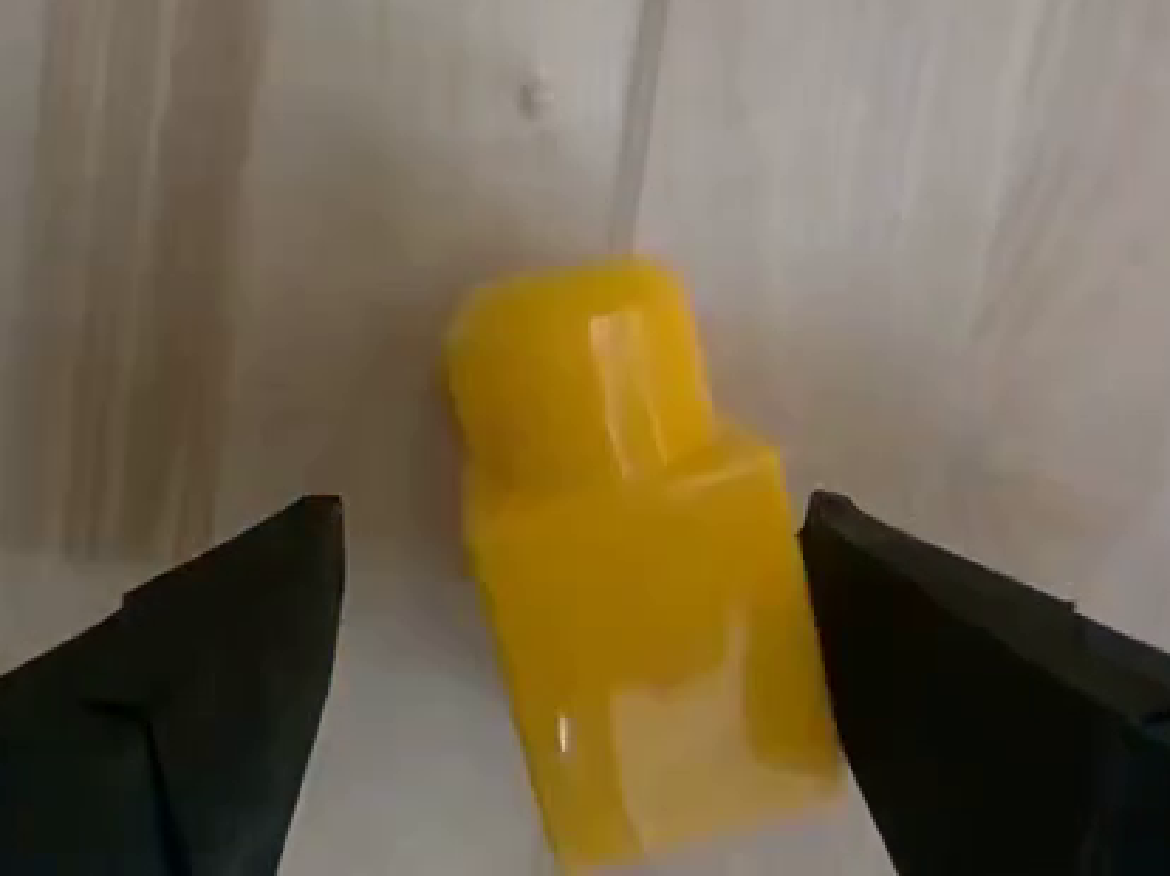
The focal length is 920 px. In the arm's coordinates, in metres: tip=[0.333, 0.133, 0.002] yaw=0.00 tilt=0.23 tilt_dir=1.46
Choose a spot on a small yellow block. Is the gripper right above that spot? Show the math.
Small yellow block: pixel (634, 552)
Going straight down, the gripper lands at: (577, 527)
Gap right in the picture ≈ 0.002 m
Gap up in the picture ≈ 0.004 m
Picture right, in the arm's axes = (cos(yaw), sin(yaw)) = (cos(0.00), sin(0.00)) = (1.000, 0.000)
Picture up, in the arm's axes = (-sin(yaw), cos(yaw)) = (0.000, 1.000)
Move = gap right * picture right + gap up * picture up = 0.002 * (1.000, 0.000) + 0.004 * (0.000, 1.000) = (0.002, 0.004) m
New position = tip + move = (0.333, 0.133) + (0.002, 0.004) = (0.335, 0.137) m
Distance to move = sqrt(0.002^2 + 0.004^2) = 0.004 m
Lined up (within 0.02 m)? 0.004 < 0.02, so yes
